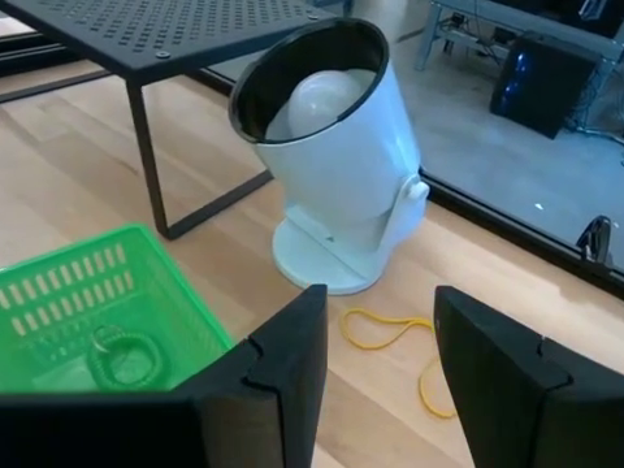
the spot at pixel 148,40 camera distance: 31 centimetres.
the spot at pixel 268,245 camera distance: 39 centimetres.
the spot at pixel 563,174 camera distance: 216 centimetres.
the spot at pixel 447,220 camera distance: 44 centimetres.
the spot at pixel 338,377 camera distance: 30 centimetres.
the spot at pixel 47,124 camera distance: 49 centimetres.
